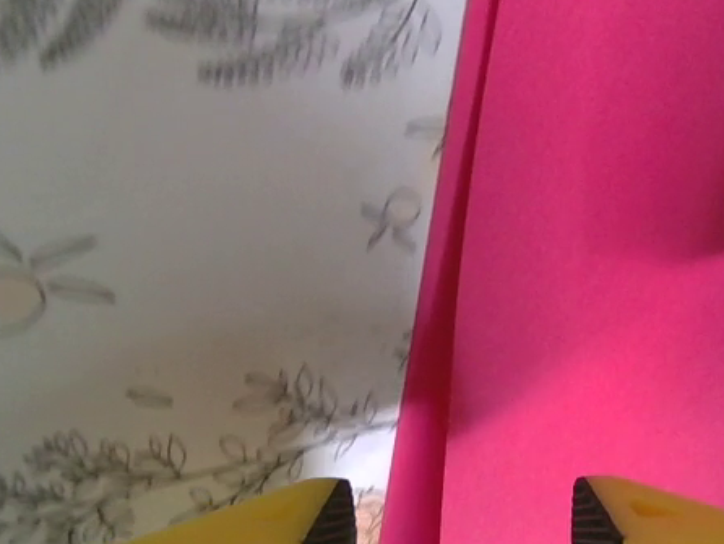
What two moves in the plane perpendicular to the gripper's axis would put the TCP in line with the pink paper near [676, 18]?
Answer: 1.5 inches right, then 2.5 inches up
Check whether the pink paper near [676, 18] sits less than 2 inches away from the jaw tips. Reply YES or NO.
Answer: NO
